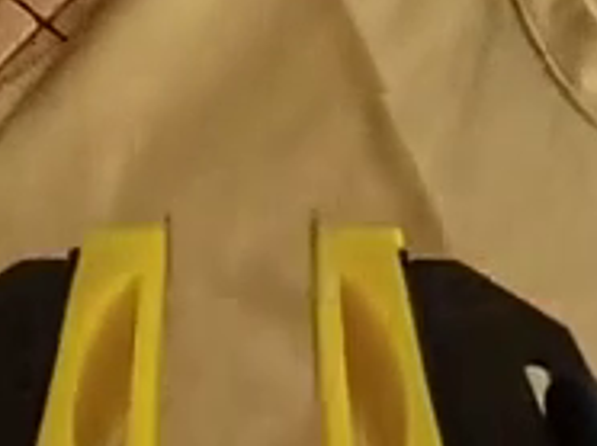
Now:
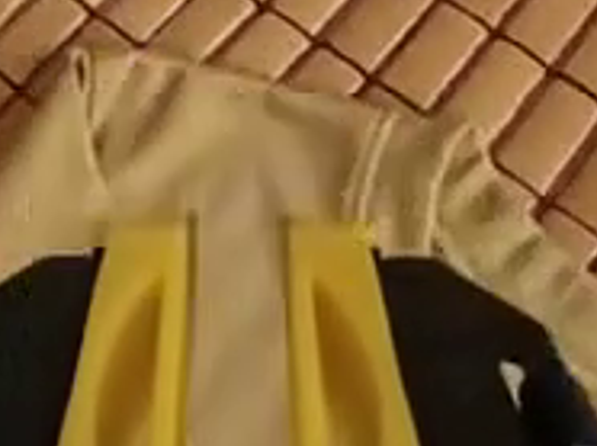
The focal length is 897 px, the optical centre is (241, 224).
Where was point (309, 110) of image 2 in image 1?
out of view
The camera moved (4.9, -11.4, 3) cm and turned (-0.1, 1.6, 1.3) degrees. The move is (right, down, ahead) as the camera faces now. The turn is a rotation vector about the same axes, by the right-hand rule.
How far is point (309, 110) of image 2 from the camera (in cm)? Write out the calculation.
Same point in image 1: out of view, so can't triangulate
Depth ≈ 26.5 cm
